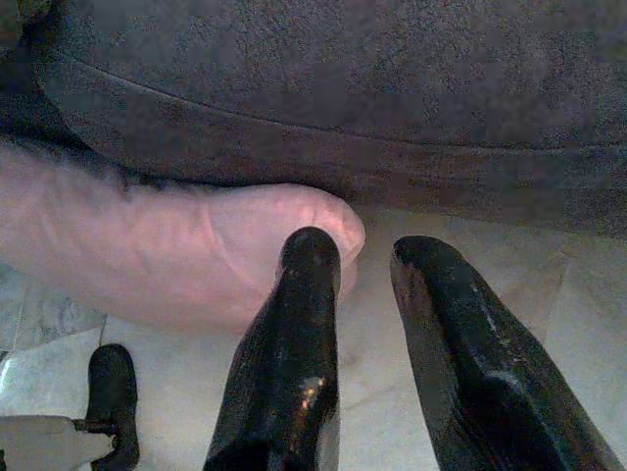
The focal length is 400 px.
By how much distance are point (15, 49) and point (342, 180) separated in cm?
22.8

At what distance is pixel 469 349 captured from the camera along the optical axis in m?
0.060

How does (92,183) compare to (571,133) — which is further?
(92,183)

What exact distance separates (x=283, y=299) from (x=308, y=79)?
189 mm

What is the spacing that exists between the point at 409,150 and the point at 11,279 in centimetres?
69.8

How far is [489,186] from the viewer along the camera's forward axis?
295mm

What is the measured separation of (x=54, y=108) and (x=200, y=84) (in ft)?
0.465

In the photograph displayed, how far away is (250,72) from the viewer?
0.758 feet

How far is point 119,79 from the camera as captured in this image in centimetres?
24.3

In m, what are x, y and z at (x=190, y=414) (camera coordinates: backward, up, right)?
(-0.605, -0.291, -0.192)

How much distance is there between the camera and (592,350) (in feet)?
2.012

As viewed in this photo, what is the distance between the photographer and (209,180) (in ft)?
1.115

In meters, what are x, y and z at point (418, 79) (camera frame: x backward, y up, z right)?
(-0.224, 0.084, 0.060)

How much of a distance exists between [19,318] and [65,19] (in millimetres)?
593

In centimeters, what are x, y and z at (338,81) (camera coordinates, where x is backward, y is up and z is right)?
(-22.9, 8.5, 1.4)

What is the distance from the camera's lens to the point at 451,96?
0.750 feet

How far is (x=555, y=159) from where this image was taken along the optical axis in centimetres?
25.9

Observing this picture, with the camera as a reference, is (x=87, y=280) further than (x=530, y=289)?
No

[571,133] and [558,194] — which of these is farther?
[558,194]

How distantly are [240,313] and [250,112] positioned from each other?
219 millimetres

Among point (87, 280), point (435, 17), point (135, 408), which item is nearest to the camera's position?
point (435, 17)

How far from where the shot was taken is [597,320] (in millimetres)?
620

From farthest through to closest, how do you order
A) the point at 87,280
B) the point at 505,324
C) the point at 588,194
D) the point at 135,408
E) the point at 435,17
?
the point at 135,408 → the point at 87,280 → the point at 588,194 → the point at 435,17 → the point at 505,324
